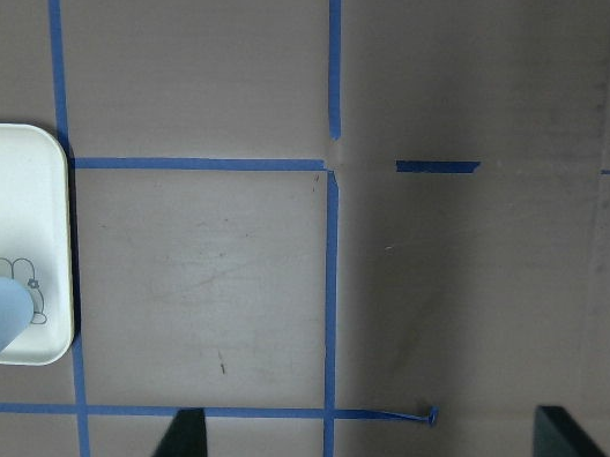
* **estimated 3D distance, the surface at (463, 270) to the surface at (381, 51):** 210 millimeters
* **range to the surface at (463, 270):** 486 millimeters
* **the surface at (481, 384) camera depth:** 506 millimeters
